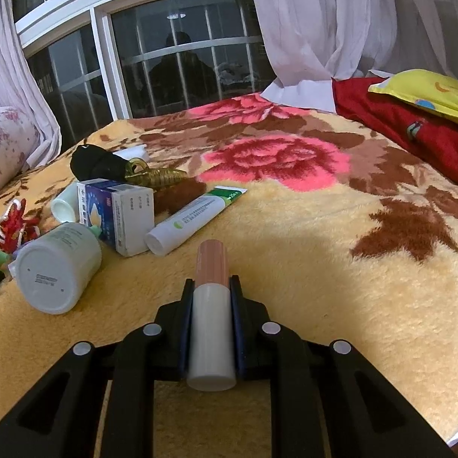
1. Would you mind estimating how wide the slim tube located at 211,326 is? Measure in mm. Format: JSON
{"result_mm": 16}
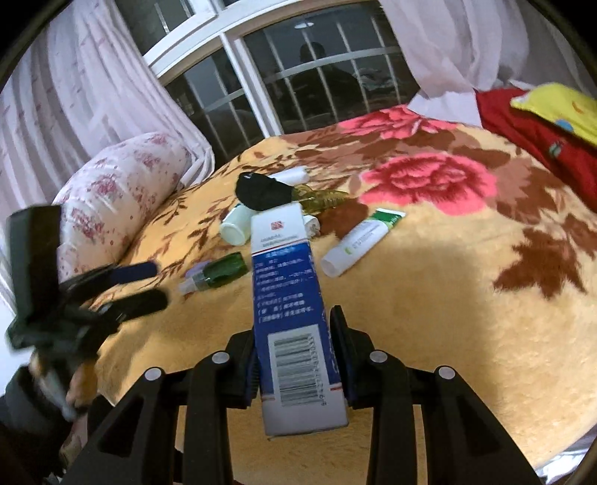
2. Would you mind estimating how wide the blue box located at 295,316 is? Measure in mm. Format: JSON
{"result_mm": 29}
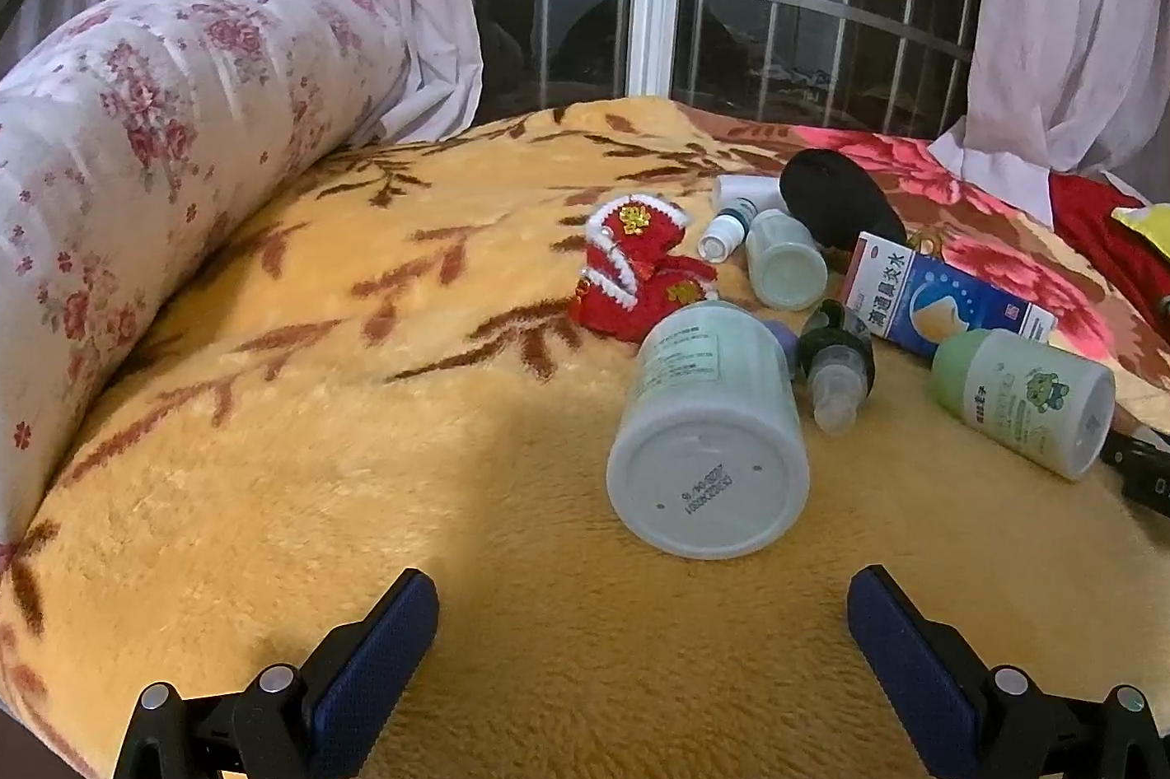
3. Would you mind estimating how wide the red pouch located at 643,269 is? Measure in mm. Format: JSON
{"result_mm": 57}
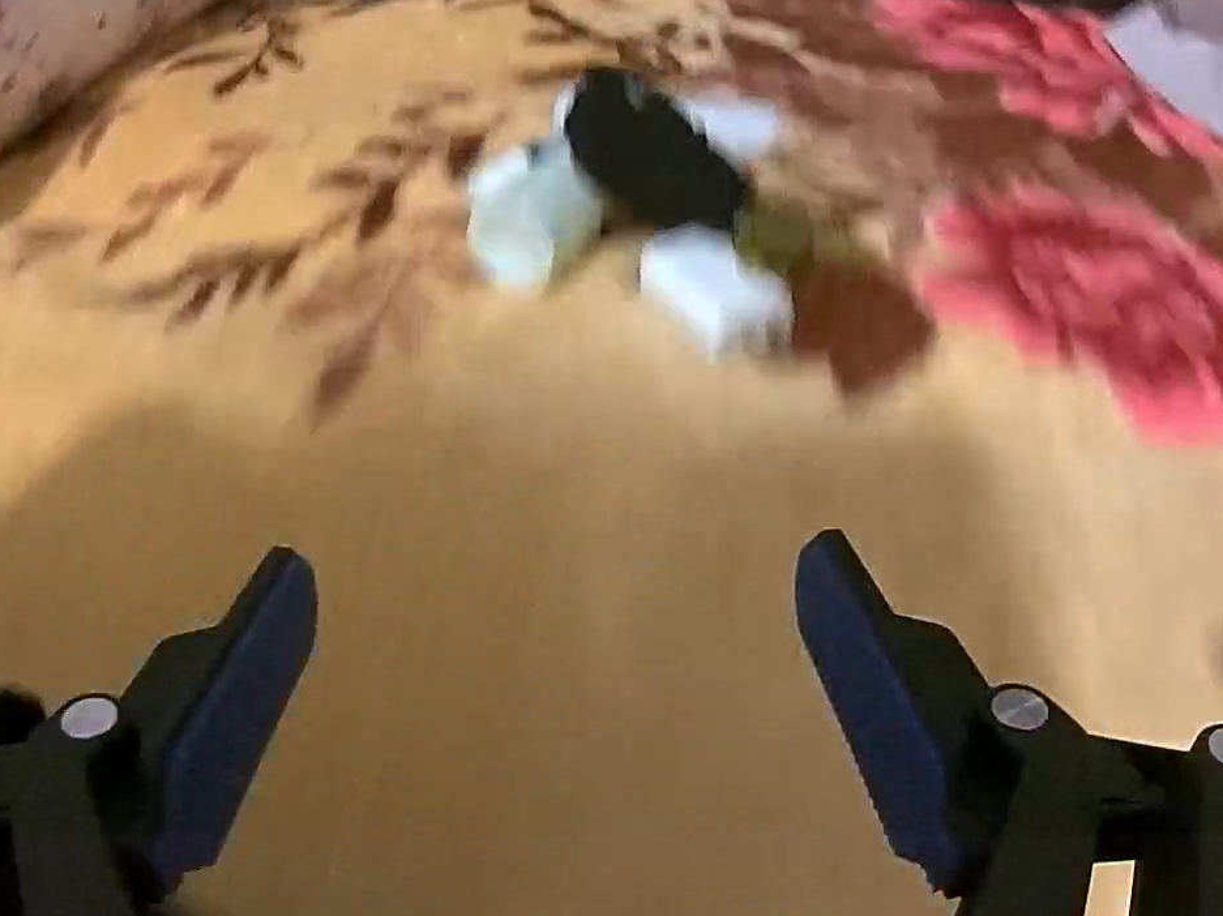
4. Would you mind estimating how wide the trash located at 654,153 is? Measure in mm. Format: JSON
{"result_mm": 49}
